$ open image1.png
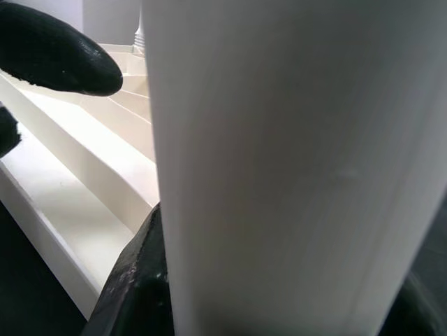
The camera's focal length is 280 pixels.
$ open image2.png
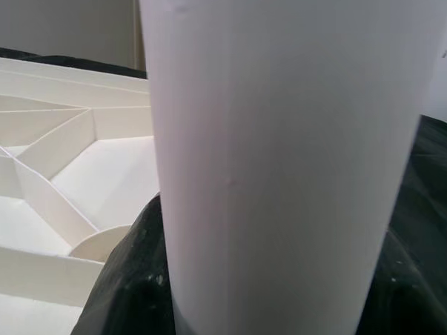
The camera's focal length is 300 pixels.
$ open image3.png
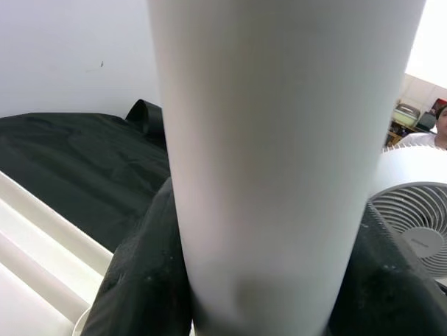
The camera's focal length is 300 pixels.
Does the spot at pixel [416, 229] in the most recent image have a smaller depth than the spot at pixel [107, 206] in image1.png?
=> no
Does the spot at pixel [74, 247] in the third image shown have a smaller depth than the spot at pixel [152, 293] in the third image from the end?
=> no
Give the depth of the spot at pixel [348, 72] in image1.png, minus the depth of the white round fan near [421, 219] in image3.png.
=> -13 in
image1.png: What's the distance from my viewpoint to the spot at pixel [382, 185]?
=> 2 in
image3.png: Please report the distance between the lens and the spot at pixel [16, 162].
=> 16 in
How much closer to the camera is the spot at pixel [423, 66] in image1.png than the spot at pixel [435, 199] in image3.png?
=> 12 in
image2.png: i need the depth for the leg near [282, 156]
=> 2 in
